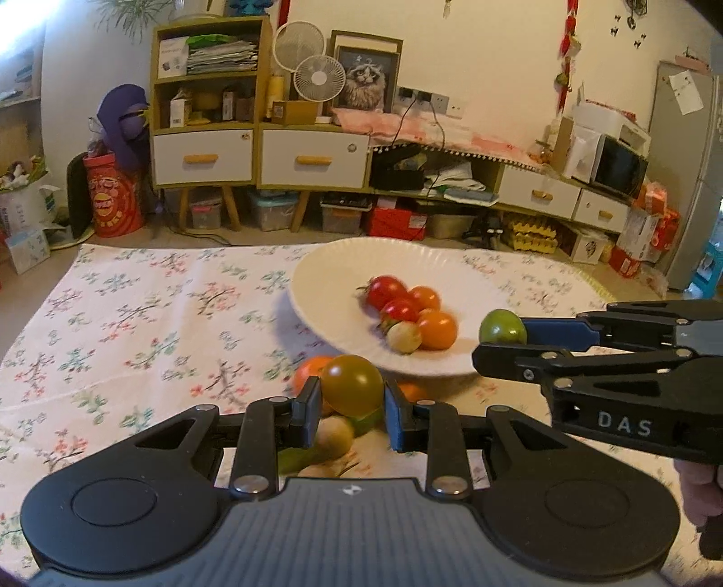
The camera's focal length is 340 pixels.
At which pixel can you see any tablecloth, and how far away, in cm? (x=136, y=316), 28.6 centimeters
What depth would a depth sensor at the camera report for the spot at pixel (x=95, y=388)? (in cm) 21.3 centimeters
From where this photo was taken, how far away is the white plate @ (x=335, y=280)? (in cm) 33.4 centimeters
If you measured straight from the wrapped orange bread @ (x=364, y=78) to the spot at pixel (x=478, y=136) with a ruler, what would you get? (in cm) Can't see any wrapped orange bread
Based on this photo, what's the distance between the spot at pixel (x=205, y=130) and the spot at pixel (x=345, y=26)? (in cm) 69.6 centimeters
Is a tan fruit visible? Yes or no? Yes
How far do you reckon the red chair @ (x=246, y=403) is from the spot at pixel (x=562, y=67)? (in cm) No red chair visible
What's the camera depth reading for the small pale fruit @ (x=403, y=337)? (in cm) 26.1 centimeters
